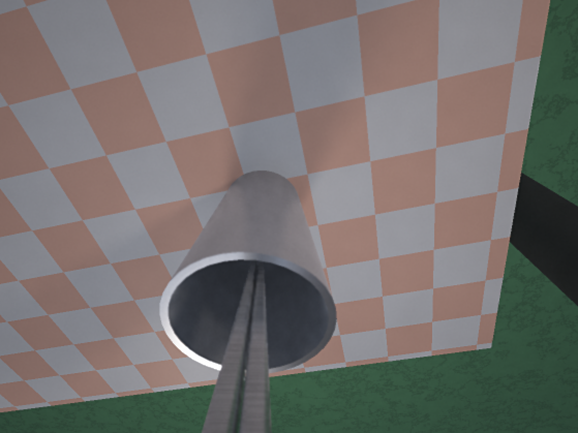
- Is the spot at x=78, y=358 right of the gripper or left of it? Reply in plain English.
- Relative to the gripper, the spot at x=78, y=358 is on the left.
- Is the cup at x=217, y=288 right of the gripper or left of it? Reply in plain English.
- Relative to the gripper, the cup at x=217, y=288 is on the left.
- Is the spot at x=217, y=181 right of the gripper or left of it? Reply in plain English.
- Relative to the gripper, the spot at x=217, y=181 is on the left.
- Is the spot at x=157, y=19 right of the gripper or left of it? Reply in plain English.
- Relative to the gripper, the spot at x=157, y=19 is on the left.
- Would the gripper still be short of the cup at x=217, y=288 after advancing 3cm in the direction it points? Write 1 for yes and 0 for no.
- 0
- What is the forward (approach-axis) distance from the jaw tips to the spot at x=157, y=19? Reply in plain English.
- The axial distance from the jaws to the spot at x=157, y=19 is 68mm.
